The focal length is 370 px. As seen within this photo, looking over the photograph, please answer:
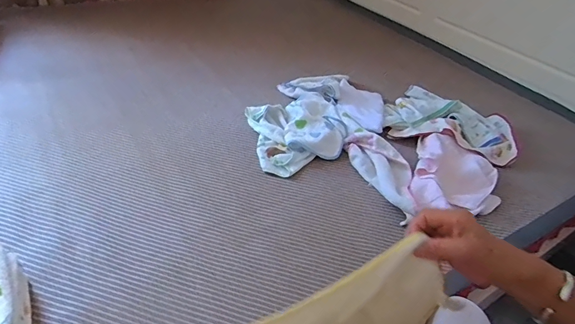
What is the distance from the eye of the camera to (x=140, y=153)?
3.236ft

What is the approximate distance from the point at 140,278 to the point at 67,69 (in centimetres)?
83.0

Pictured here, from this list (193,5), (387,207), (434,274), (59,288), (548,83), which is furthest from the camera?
(193,5)

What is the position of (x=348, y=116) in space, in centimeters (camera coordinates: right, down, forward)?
(17.8, -13.2, 109.3)

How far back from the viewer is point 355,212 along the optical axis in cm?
86.3

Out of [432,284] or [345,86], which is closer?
[432,284]

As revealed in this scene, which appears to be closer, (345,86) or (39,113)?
(39,113)

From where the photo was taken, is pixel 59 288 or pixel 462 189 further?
pixel 462 189

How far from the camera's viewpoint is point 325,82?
3.989 feet

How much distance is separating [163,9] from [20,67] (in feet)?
2.823

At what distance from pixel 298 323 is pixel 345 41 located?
5.453ft

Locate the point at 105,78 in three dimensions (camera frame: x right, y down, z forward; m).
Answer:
(-0.581, -0.267, 1.194)

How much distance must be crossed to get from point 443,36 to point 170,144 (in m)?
1.266

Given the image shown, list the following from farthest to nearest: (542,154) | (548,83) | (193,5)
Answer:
(193,5) > (548,83) > (542,154)

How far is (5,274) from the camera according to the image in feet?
1.835

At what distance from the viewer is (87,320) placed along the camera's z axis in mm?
620

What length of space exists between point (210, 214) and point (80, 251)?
10.20 inches

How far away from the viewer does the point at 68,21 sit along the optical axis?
5.256 ft

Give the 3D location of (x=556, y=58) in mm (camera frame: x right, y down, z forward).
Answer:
(975, -373, 1355)

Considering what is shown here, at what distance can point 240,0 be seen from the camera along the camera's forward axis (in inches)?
76.49

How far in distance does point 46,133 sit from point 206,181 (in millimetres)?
445

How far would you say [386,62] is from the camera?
5.715 ft

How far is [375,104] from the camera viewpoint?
1174 millimetres
